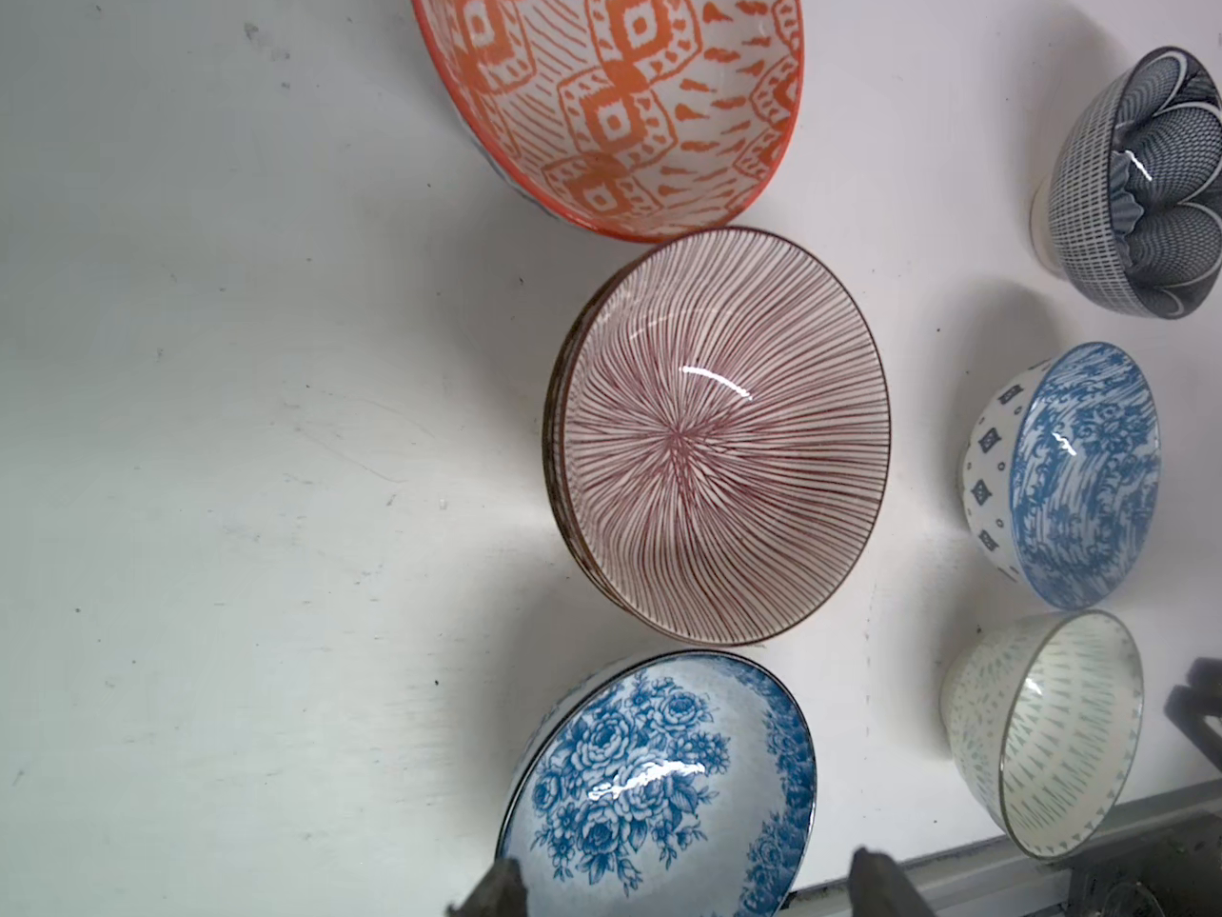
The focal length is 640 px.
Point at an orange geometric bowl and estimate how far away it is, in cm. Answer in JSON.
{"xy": [623, 71], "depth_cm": 22.4}
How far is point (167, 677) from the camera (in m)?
0.189
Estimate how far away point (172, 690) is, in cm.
19.0
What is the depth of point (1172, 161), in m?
0.339
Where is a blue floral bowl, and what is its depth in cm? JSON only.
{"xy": [1061, 456], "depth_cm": 35.2}
